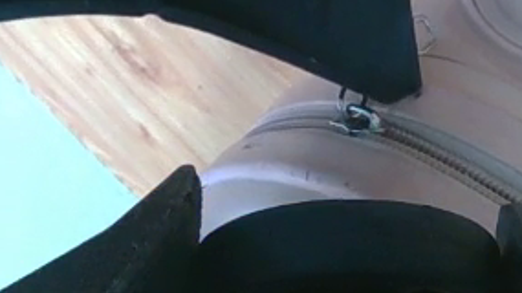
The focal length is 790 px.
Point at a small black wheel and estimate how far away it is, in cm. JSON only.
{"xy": [326, 264], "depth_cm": 11.7}
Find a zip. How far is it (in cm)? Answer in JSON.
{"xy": [392, 130], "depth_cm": 20.1}
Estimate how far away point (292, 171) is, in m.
0.190
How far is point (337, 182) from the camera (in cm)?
18.7
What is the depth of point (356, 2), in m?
0.186
